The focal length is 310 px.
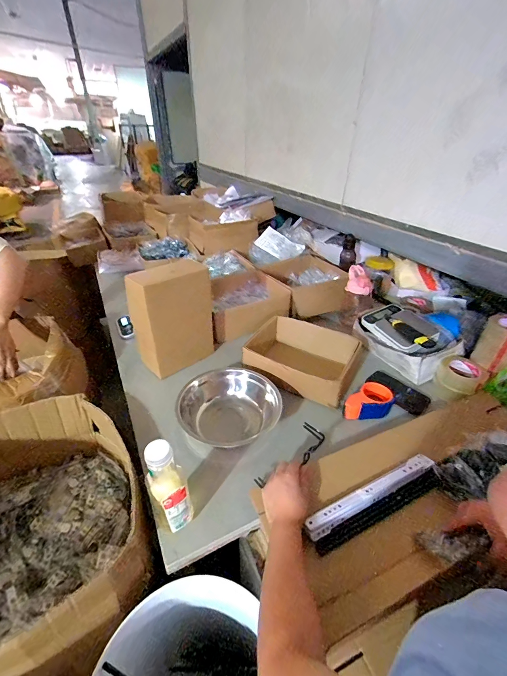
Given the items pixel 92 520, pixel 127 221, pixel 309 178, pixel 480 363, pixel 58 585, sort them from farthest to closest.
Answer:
pixel 127 221 → pixel 309 178 → pixel 480 363 → pixel 92 520 → pixel 58 585

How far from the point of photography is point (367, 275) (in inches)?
53.99

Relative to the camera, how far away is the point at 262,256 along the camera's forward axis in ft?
5.183

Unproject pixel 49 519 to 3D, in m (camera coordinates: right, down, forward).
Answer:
(-0.503, 0.447, 0.758)

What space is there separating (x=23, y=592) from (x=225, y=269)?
46.16 inches

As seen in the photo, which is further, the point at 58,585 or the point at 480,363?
the point at 480,363

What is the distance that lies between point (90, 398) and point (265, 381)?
0.450m

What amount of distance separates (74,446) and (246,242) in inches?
45.11

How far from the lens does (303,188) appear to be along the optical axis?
1.492 metres

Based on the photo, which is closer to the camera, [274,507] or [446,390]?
[274,507]

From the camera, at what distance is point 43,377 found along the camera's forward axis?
785 mm

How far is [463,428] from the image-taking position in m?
0.702

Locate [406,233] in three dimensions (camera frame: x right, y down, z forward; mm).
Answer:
(515, -350, 1033)

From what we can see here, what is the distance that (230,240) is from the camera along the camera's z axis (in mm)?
1549

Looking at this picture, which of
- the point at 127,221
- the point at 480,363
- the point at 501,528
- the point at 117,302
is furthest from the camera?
the point at 127,221

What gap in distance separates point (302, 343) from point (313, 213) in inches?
32.95

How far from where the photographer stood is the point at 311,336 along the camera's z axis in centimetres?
100.5

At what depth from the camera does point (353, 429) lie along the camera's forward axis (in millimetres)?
775

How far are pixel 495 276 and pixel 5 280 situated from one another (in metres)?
1.419

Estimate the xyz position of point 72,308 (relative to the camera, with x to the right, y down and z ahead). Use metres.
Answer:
(-0.807, -0.134, 1.374)

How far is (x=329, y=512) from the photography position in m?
0.549

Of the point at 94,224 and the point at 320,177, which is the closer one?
the point at 320,177

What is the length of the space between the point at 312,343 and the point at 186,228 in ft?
3.440
